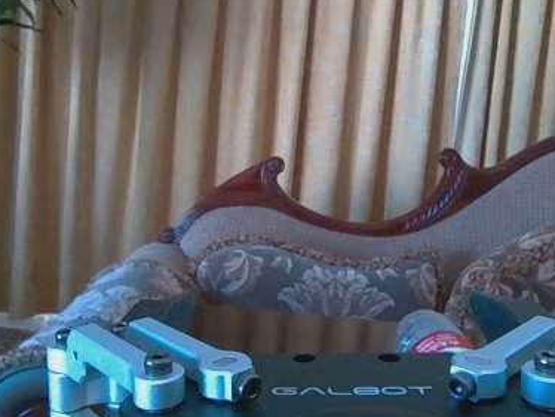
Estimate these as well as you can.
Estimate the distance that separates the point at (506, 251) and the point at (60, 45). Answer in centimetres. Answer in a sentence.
In the real scene, the point at (506, 251) and the point at (60, 45) are separated by 185.9 cm, point to point.
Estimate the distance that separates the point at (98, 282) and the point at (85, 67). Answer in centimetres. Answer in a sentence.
In the real scene, the point at (98, 282) and the point at (85, 67) are separated by 119.8 cm, point to point.
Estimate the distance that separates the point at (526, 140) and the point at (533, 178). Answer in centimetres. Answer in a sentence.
In the real scene, the point at (526, 140) and the point at (533, 178) are separated by 59.5 cm, point to point.
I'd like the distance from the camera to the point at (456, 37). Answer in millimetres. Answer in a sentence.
Seen from the camera, the point at (456, 37) lies at a depth of 2280 mm.
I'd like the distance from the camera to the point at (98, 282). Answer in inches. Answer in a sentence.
From where the picture was taken, the point at (98, 282) is about 58.7 in away.
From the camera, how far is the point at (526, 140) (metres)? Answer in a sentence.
The range from the camera to the point at (526, 140) is 2.346 m.
